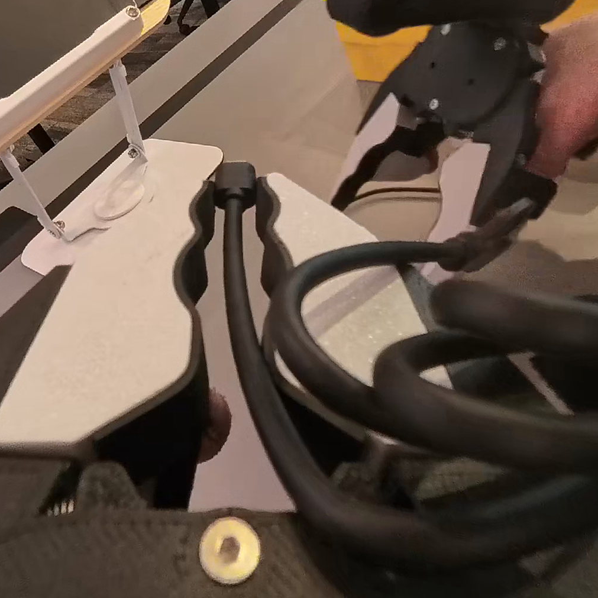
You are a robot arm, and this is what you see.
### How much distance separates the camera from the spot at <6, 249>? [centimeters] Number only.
52.9

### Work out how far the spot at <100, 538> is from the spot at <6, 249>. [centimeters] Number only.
58.9

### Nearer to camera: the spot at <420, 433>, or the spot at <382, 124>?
spot at <420, 433>

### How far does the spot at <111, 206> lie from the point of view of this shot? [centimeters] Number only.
50.0

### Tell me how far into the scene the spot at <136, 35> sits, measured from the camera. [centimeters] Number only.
40.8

